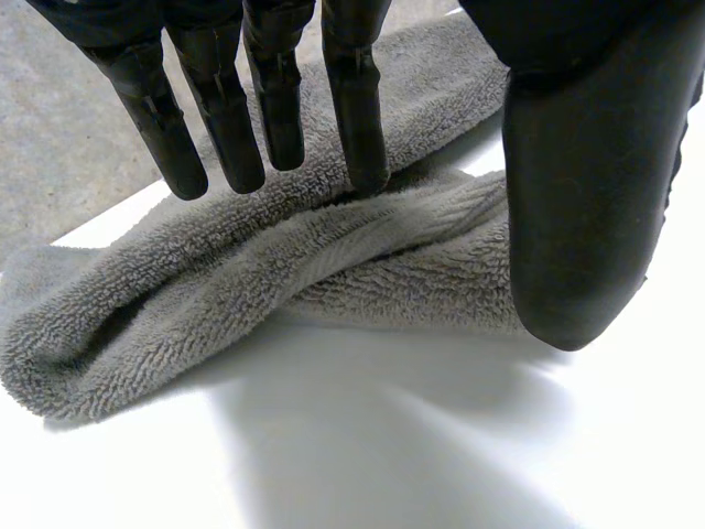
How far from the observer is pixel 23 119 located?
0.507 metres

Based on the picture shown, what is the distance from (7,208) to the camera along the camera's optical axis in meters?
0.517

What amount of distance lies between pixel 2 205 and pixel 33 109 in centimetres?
12.0

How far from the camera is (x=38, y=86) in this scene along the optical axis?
507mm

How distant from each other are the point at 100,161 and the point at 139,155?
0.048 metres

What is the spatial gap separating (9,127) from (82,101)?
84 mm

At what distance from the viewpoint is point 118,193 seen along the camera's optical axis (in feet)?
1.915

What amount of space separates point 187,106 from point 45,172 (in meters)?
0.200

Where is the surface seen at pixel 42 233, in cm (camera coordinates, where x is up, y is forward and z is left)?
(4.5, 54.3, 39.4)

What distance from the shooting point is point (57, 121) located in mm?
526

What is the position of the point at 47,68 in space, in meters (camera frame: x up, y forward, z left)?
(0.237, 0.508, 0.363)

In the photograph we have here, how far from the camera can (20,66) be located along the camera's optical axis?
0.494 metres

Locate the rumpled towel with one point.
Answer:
[332,266]

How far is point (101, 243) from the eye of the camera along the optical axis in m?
0.489

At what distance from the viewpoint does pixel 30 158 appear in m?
0.518
